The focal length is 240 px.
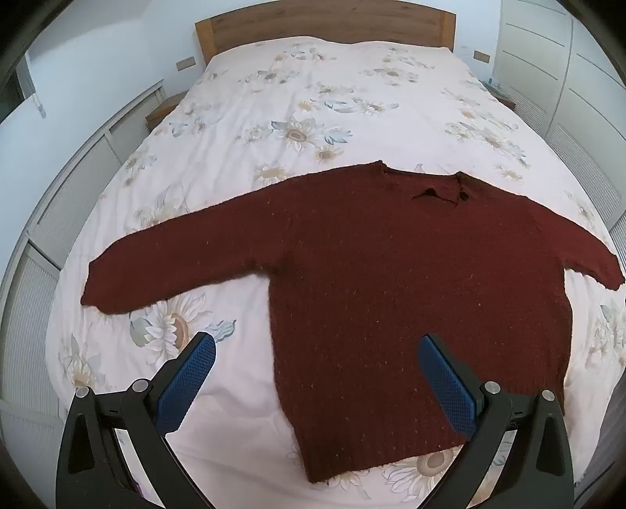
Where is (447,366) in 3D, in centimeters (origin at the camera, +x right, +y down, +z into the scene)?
(5.2, 4.2, 8.1)

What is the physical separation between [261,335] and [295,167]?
0.34 metres

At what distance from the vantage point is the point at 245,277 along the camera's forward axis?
12.71 inches

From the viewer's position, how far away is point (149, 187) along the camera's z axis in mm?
488

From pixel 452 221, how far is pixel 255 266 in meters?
0.32

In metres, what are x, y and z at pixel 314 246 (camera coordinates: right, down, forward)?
(-0.006, -0.023, 0.340)

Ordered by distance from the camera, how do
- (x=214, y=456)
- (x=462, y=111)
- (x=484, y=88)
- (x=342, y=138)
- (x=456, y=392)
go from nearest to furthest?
(x=456, y=392)
(x=214, y=456)
(x=342, y=138)
(x=462, y=111)
(x=484, y=88)

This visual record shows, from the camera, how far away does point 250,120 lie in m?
0.61

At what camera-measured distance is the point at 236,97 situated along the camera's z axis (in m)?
0.75

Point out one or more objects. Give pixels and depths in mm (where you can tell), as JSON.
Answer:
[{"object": "dark red knitted sweater", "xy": [372, 274], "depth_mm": 314}, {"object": "floral bedspread", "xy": [313, 98], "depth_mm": 673}, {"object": "wooden headboard", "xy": [324, 27]}]

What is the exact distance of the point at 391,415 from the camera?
225 mm

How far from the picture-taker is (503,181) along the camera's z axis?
1.417 ft

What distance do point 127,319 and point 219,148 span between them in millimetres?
464

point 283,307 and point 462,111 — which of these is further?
point 462,111

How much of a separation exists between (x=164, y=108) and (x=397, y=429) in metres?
1.99

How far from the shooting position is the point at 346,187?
401 mm

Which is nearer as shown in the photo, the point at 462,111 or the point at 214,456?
the point at 214,456

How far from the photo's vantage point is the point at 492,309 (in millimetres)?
278
